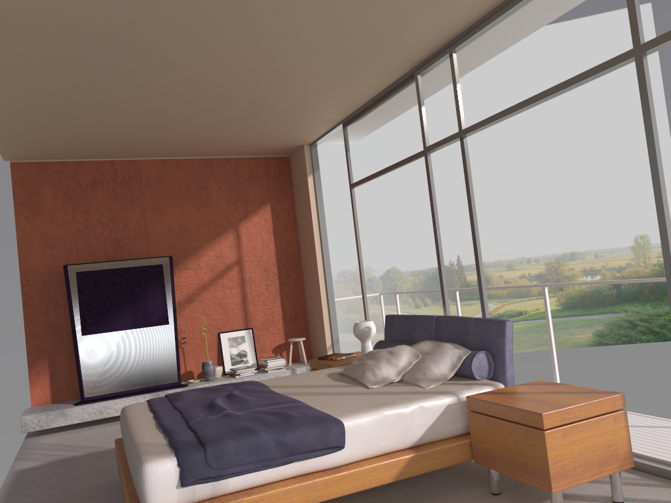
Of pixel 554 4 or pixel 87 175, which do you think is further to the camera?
pixel 87 175

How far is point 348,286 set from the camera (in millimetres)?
25010

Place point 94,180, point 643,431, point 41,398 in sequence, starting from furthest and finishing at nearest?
1. point 94,180
2. point 41,398
3. point 643,431

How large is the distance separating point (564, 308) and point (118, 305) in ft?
64.2

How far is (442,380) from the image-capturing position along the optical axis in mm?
3800

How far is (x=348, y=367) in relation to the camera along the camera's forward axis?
451 cm

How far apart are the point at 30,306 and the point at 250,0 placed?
191 inches

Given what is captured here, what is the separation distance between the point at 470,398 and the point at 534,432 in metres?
0.52

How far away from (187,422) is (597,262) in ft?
71.3

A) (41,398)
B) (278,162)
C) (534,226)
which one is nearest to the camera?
(41,398)

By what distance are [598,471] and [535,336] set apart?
69.1 feet

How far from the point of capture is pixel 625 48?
72.5 ft

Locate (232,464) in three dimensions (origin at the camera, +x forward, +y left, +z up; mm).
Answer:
(2909, 517, -1068)

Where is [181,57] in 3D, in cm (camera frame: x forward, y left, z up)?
(447, 119, 149)

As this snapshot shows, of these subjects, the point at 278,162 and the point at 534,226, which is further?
the point at 534,226

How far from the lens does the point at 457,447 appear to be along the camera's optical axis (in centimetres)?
339

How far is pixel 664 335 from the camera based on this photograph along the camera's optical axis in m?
21.6

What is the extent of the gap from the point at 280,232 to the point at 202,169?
1.34 meters

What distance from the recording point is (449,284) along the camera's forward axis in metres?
23.8

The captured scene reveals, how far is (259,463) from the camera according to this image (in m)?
2.97

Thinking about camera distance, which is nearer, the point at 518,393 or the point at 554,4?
the point at 518,393

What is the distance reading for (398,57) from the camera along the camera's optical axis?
4965mm

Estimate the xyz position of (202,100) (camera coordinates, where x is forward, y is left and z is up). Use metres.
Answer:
(5.50, 1.26, 1.43)
